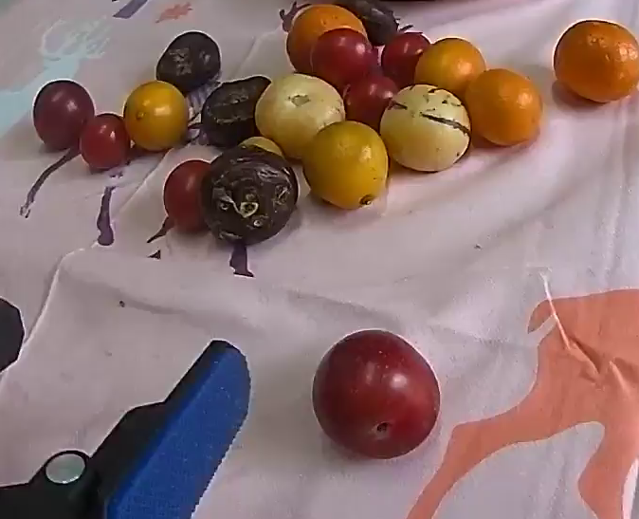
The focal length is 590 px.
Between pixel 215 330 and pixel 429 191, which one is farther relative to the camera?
pixel 429 191

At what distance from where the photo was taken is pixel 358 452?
17.0cm

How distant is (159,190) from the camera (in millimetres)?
292

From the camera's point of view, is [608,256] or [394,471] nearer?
[394,471]

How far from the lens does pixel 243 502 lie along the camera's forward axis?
0.181 m

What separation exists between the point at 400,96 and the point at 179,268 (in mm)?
123

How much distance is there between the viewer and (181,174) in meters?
0.259

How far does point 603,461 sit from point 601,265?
8.0cm

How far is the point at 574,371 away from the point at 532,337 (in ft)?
0.065

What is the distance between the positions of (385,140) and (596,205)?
0.097 m

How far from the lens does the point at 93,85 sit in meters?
0.378

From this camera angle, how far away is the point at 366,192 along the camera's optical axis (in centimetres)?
24.1

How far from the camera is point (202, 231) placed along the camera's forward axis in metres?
0.267

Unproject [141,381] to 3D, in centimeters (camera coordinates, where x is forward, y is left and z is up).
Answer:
(21.9, 7.1, -4.8)

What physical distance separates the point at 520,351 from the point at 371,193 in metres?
0.092

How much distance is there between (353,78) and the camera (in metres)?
0.274

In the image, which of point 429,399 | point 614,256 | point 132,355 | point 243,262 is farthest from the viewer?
point 243,262

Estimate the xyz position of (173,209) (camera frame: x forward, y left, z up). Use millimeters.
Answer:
(259, 67, 21)

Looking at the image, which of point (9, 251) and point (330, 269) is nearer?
point (330, 269)

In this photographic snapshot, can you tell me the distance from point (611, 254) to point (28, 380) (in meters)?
0.249

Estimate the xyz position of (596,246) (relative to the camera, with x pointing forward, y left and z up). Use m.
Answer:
(0.210, -0.107, 0.004)

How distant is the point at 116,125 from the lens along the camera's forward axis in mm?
301

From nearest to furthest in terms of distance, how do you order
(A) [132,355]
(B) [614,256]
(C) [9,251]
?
1. (B) [614,256]
2. (A) [132,355]
3. (C) [9,251]
